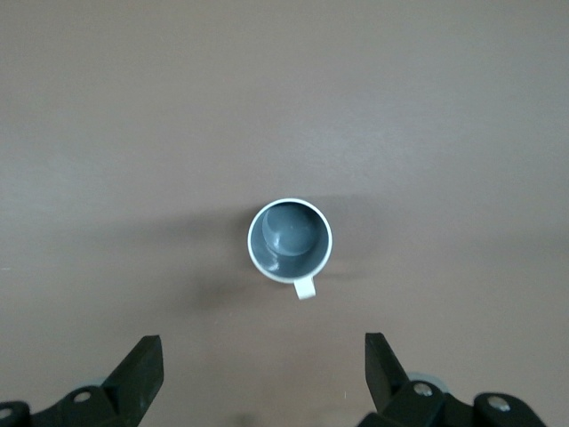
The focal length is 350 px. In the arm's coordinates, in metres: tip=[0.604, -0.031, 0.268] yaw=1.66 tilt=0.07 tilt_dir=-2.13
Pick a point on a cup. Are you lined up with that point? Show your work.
Cup: at (289, 239)
Going straight down, the gripper lands at: (287, 246)
Error right in the picture ≈ 0.002 m
Error up in the picture ≈ 0.008 m
Picture right, in the arm's axes = (cos(yaw), sin(yaw)) = (cos(1.66), sin(1.66)) = (-0.089, 0.996)
Picture up, in the arm's axes = (-sin(yaw), cos(yaw)) = (-0.996, -0.089)
Move = error right · picture right + error up · picture up = 0.002 · (-0.089, 0.996) + 0.008 · (-0.996, -0.089) = (-0.008, 0.001) m
New position = tip + move = (0.604, -0.031) + (-0.008, 0.001) = (0.596, -0.030) m
Distance to move = √((-0.008)² + 0.001²) = 0.008 m
Lined up (within 0.02 m)? 0.008 < 0.02, so yes
